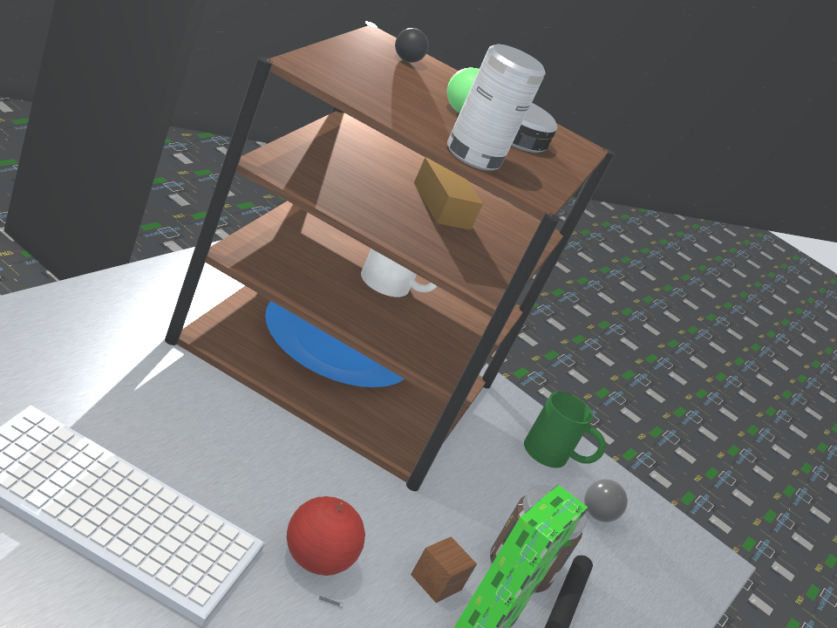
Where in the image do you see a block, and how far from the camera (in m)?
(447,195), 1.318 m

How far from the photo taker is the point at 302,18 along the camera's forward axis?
377.2 centimetres

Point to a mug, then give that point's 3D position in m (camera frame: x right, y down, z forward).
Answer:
(561, 432), at (0.194, 0.160, 1.453)

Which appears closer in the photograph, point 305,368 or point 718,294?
point 305,368

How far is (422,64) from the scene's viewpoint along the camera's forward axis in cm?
139.7

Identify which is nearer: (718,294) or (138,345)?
(138,345)

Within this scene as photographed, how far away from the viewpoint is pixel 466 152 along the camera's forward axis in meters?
1.160

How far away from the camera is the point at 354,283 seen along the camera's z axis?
140.3 centimetres

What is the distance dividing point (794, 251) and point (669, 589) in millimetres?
4357

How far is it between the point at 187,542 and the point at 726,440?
2.737m

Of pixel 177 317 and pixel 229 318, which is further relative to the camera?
pixel 229 318

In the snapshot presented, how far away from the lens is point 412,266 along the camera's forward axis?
4.008ft

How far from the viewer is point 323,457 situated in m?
1.314

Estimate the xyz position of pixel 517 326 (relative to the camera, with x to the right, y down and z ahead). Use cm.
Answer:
(14.1, 1.8, 153.1)

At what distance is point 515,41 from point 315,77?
3.112m

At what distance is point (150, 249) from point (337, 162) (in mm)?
1888

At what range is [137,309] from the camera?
1415 millimetres

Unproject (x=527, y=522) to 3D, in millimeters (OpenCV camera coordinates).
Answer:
(107, 205, 1058)

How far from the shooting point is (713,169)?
5.052 meters
